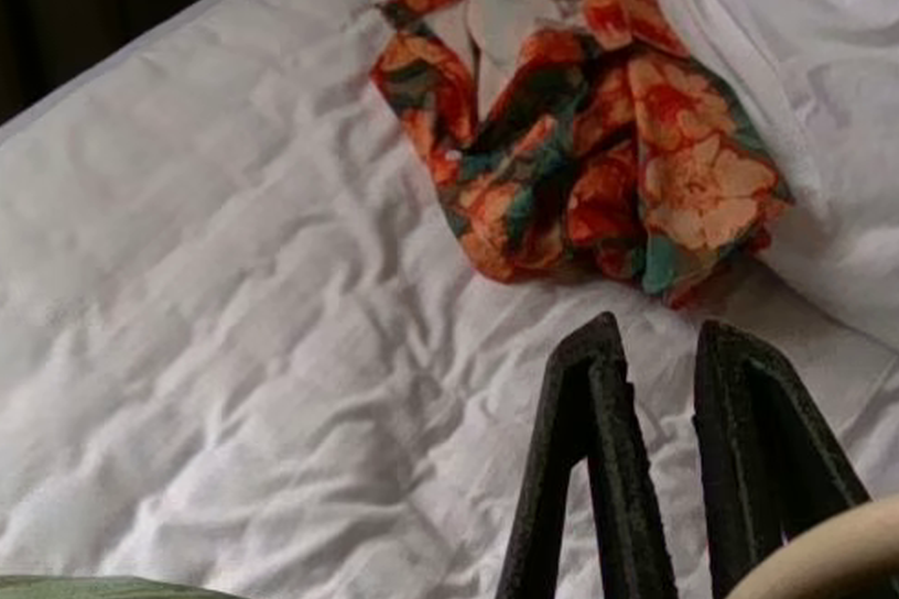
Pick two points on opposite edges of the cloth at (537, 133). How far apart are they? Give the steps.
Physical size ≈ 22.4 cm
Edges: (439, 199), (678, 40)
Apparent size = √((678 - 439)² + (199 - 40)²) = 287 px
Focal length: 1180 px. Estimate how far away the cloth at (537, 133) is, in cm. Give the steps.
Depth = focal length × physical size / apparent size = 1180 × 22.4 / 287 = 92.1 cm
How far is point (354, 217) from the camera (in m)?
0.90
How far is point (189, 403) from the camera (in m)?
0.77
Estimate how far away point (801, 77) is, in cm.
85.4
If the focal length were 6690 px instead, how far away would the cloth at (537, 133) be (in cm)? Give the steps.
Depth = focal length × physical size / apparent size = 6690 × 22.4 / 287 = 522.1 cm
